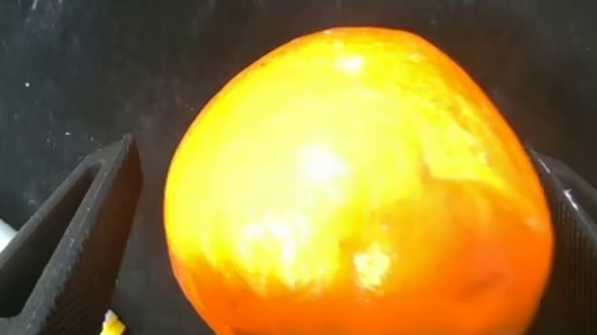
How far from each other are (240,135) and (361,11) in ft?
0.214

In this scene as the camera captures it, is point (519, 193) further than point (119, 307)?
No

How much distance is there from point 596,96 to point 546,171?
3.8 centimetres

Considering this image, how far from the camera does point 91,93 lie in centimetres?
13.7

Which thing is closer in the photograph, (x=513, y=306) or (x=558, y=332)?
(x=513, y=306)

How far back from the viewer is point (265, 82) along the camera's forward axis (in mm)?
86

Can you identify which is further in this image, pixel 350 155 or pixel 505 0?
pixel 505 0

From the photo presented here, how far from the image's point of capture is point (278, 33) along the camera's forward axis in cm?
13.3

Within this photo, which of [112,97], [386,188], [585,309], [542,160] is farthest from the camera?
[112,97]

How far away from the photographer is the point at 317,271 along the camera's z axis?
0.072m

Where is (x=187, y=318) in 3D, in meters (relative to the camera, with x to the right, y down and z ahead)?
(-0.033, 0.045, 0.150)

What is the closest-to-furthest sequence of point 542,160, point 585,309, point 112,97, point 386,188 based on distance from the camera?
point 386,188 → point 585,309 → point 542,160 → point 112,97

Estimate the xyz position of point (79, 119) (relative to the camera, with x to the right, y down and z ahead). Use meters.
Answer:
(-0.060, -0.013, 0.139)

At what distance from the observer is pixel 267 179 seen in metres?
0.077

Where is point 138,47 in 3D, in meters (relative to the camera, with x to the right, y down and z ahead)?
(-0.042, -0.032, 0.134)

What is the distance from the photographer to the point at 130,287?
14.8 centimetres

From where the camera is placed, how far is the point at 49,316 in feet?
0.259

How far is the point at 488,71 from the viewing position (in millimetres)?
133

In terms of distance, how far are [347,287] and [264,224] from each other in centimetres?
1.5

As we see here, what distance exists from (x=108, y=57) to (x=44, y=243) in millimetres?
61

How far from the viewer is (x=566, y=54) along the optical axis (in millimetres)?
131

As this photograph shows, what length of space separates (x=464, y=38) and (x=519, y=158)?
5.5cm

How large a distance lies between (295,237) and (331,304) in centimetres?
1.1
